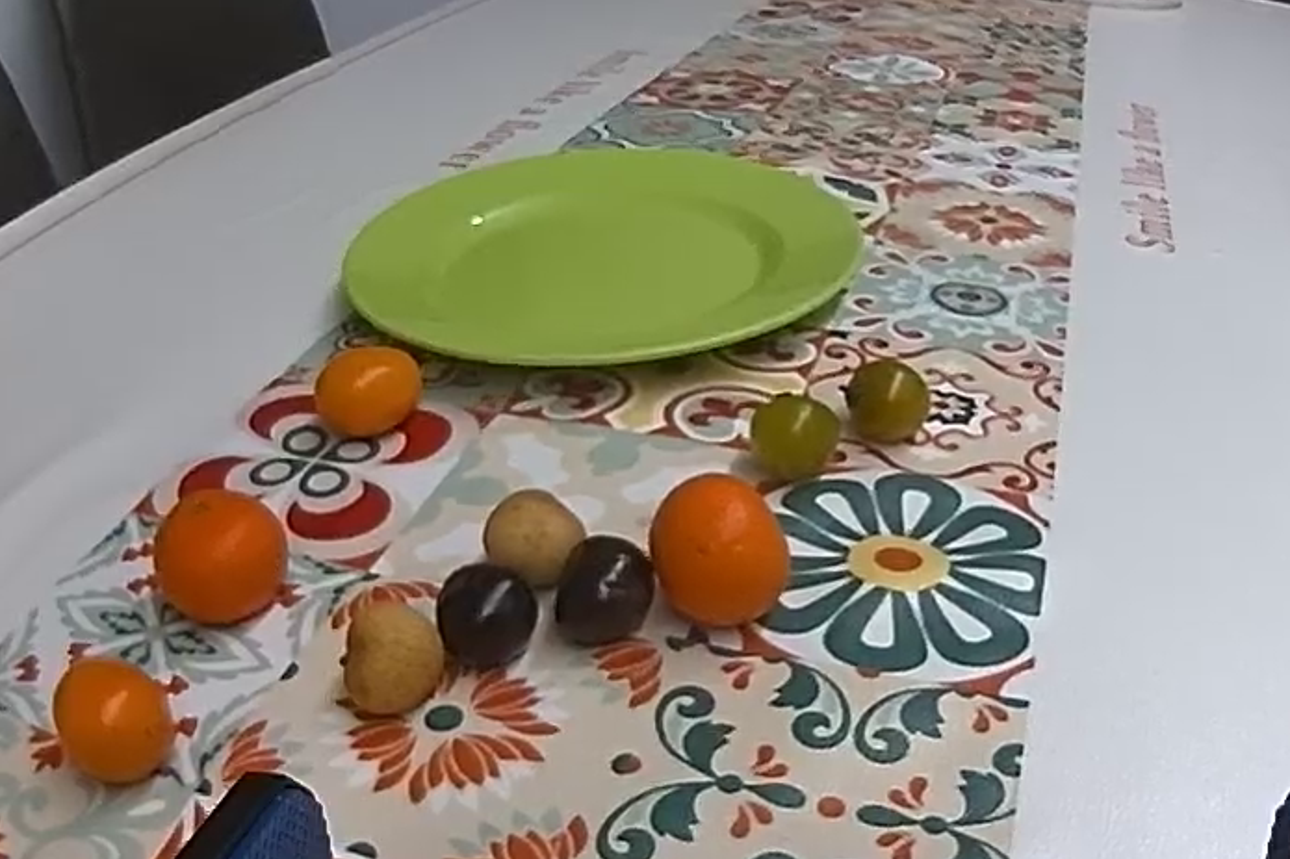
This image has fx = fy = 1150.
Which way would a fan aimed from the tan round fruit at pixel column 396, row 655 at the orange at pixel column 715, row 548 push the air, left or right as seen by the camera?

Right.

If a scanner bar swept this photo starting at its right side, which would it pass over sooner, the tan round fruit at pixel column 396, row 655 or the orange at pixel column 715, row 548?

The orange.

